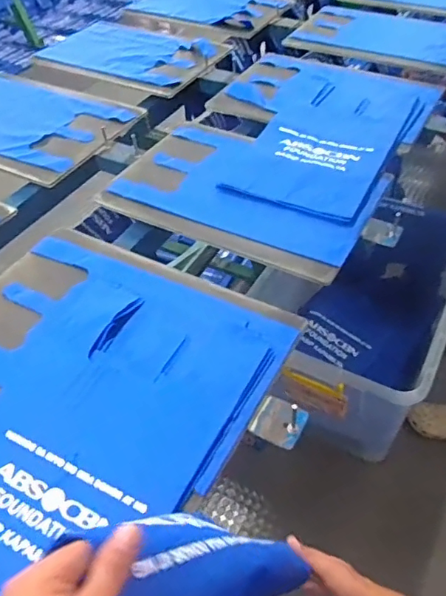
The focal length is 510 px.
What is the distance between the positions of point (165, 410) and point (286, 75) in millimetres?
1210

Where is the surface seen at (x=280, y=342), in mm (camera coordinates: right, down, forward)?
(100, 77, 891)

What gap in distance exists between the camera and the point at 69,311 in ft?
3.156

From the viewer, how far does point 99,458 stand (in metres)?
0.770

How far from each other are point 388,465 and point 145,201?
1.081 metres

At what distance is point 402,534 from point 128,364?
1.119 metres

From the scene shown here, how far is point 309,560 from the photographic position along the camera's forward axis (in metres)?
0.597

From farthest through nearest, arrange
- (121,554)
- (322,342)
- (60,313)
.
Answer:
(322,342) → (60,313) → (121,554)

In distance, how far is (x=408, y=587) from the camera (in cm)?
148.2

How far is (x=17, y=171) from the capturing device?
1.302 m

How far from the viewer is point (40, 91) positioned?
5.374 feet

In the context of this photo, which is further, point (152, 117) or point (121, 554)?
point (152, 117)

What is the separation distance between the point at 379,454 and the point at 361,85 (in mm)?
1070

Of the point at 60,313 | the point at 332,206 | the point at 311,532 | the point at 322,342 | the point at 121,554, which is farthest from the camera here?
the point at 322,342

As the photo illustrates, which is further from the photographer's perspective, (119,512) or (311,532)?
(311,532)

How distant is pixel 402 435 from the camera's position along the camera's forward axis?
5.206 feet

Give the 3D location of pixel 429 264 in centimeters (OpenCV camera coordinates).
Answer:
(73.0, -12.0, 176.5)

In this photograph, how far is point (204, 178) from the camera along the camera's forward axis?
126.3cm

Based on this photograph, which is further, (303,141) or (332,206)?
(303,141)

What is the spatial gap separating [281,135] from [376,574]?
1.285m

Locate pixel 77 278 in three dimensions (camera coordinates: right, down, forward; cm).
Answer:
(-28.8, -4.0, 104.5)

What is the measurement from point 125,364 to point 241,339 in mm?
200

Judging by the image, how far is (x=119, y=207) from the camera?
1204 millimetres
